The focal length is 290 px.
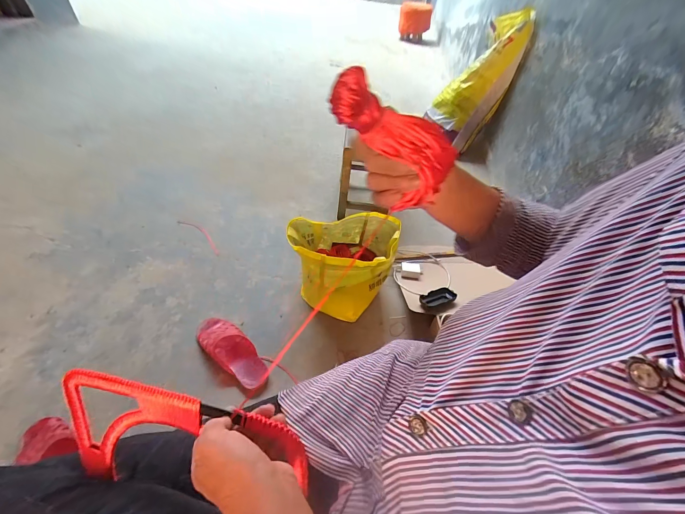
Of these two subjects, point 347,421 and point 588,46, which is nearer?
point 347,421

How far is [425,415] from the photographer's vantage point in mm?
239

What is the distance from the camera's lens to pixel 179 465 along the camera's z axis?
400 millimetres

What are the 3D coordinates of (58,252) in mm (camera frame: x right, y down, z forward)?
(-872, -15, 904)

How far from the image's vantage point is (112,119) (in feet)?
4.639

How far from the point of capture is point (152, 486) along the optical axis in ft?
1.235

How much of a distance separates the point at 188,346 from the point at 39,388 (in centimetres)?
31.2

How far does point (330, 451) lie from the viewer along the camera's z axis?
0.313 metres

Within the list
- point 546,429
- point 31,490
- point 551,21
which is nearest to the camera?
point 546,429

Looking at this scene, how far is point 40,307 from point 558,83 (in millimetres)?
1658

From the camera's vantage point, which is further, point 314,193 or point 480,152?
point 480,152

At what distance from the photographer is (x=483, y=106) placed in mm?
1257

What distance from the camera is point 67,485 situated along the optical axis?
392mm

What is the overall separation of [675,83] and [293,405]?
952 millimetres

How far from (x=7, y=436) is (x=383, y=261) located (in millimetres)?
868

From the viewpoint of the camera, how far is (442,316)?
778 mm

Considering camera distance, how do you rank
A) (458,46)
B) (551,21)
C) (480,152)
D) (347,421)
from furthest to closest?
(458,46) > (480,152) > (551,21) > (347,421)

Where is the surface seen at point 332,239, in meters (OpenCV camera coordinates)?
(-0.031, -0.053, 0.888)

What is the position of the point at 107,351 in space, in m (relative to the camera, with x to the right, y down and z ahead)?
(-0.603, 0.244, 0.756)

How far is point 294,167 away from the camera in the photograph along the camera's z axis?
1.428 m

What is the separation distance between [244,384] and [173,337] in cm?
24.1

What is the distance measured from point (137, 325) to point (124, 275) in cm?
17.7

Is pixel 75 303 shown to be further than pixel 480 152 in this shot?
No
